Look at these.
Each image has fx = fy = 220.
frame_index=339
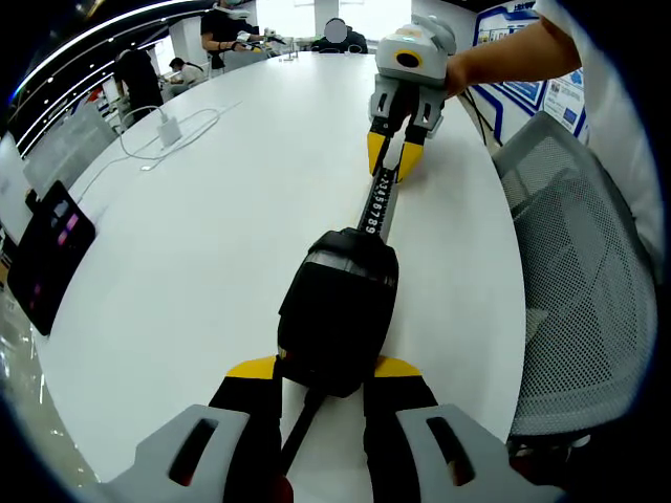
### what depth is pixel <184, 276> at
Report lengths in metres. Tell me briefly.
Depth: 0.179m.

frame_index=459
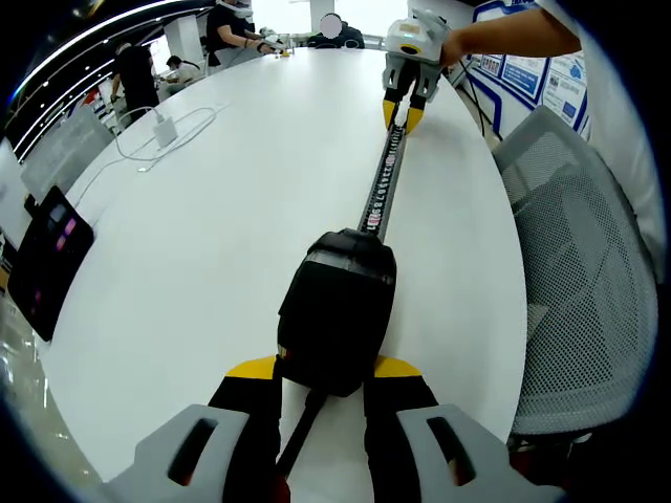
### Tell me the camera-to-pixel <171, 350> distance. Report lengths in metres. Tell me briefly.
Its depth is about 0.142m.

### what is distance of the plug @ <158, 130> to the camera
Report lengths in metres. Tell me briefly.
Depth: 0.285m.

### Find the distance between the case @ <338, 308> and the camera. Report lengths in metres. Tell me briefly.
The case @ <338, 308> sits about 0.076m away.

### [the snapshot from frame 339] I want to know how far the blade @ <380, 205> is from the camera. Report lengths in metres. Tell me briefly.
Its depth is about 0.213m.

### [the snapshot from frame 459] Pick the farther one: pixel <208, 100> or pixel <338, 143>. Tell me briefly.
The farther one is pixel <208, 100>.

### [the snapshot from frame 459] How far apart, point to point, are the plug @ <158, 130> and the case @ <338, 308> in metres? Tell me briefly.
Just about 0.477m.

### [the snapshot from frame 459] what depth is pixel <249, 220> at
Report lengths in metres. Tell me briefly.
It's 0.211m away.

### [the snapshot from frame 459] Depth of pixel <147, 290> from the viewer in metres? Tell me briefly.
Approximately 0.169m.

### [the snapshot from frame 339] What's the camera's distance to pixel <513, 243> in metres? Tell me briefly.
I'd say 0.202m.

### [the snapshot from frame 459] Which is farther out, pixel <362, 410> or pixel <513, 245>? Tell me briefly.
The farther one is pixel <513, 245>.

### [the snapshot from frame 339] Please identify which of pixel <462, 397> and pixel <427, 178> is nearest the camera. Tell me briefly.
Pixel <462, 397> is in front.

